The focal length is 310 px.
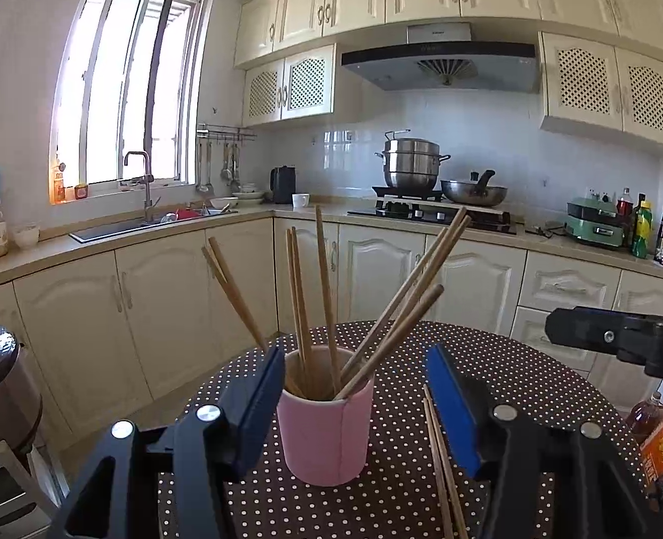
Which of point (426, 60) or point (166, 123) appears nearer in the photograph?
point (426, 60)

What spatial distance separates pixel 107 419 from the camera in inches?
35.19

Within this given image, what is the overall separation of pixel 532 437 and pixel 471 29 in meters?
1.58

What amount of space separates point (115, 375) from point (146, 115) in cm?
140.7

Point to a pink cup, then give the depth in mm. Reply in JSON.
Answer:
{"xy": [324, 435], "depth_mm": 210}

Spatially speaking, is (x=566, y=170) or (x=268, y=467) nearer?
(x=268, y=467)

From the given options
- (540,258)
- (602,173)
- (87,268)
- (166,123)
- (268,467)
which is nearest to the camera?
(268,467)

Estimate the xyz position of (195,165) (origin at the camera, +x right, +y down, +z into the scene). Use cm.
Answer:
(-85.2, -64.5, 172.9)

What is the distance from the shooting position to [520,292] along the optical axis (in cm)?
101.2

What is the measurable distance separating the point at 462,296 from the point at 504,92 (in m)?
1.15

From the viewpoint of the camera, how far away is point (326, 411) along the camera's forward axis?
0.20m

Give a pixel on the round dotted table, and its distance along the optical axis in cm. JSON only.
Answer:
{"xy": [528, 390], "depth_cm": 34.3}

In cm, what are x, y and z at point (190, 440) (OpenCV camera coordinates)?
(-3.6, 4.2, 6.3)

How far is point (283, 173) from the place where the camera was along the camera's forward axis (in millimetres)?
1874

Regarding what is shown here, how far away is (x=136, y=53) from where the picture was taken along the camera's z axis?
3.994 ft

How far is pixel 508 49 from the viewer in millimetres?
849

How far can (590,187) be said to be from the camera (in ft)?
3.76

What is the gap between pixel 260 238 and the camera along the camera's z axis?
1.53 metres

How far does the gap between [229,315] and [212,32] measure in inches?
71.42
